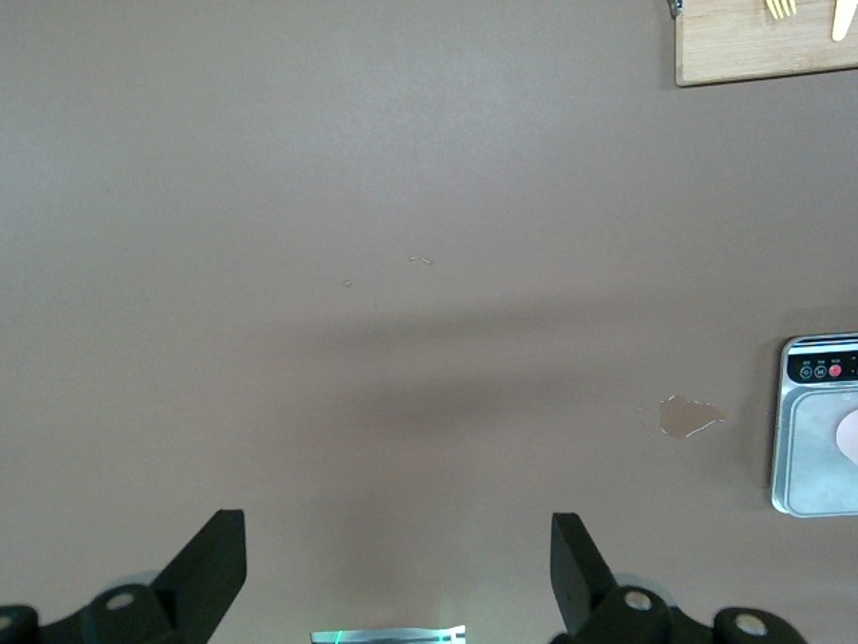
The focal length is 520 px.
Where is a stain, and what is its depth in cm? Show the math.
Position in the image: (687, 416)
Edge pixels: (660, 425), (708, 403)
Size in the image = sqrt((708 - 660)**2 + (425 - 403)**2) = 53 px
Actual size ~ 5.6 cm
Depth = focal length * actual size / size in the image = 520 * 5.6 / 53 = 54.9 cm
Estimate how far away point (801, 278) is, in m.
0.529
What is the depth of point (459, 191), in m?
0.518
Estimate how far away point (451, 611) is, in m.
0.638
